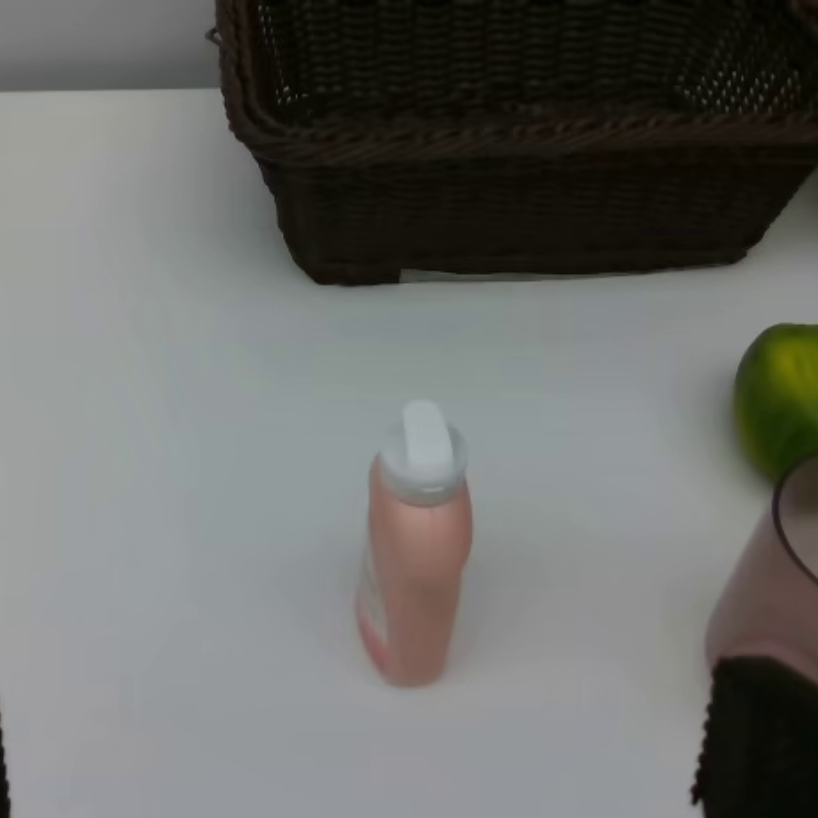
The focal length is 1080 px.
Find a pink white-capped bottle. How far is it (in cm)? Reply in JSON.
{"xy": [416, 558], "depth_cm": 34.3}
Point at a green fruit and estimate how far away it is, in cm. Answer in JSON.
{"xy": [811, 396], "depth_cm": 43.4}
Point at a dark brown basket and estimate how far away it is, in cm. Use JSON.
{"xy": [528, 196], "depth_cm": 48.6}
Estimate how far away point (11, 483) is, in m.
0.457
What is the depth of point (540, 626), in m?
0.421
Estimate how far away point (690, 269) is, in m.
0.553
